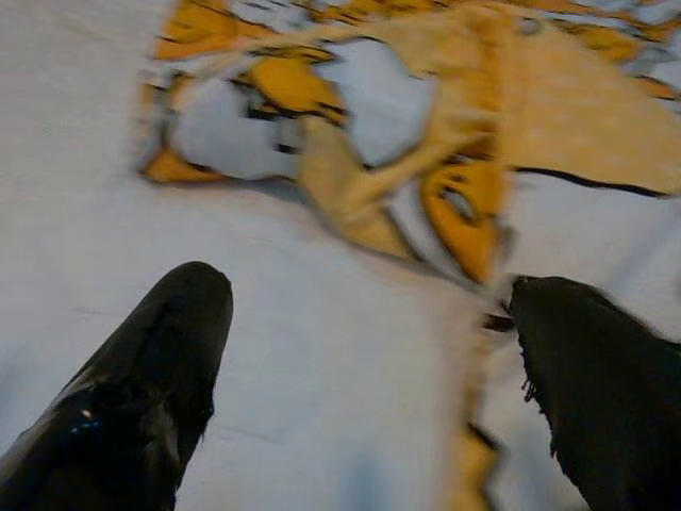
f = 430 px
point [325, 73] depth value - 31.4 centimetres.
camera depth of point [626, 158] - 25.4 centimetres.
nearer item, point [198, 150] vs point [159, 408] - Point [159, 408].
camera-to-point [557, 187] distance - 24.3 centimetres.
depth at point [4, 268] - 29.0 centimetres.
point [286, 87] distance from lens - 29.2 centimetres.
measured distance point [159, 408] to point [325, 73] - 29.5 centimetres.
